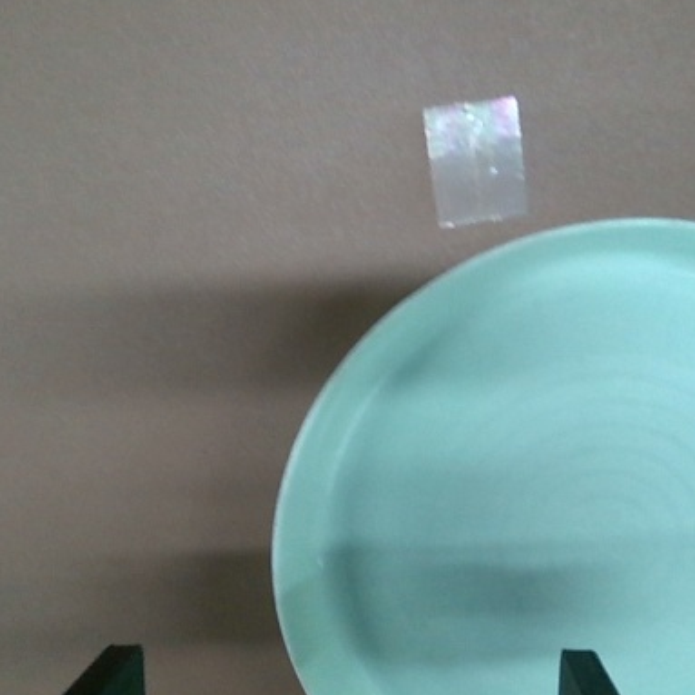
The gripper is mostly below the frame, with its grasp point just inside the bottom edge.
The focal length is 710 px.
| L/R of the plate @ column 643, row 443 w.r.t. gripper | right |
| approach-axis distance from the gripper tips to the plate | 3.5 cm |
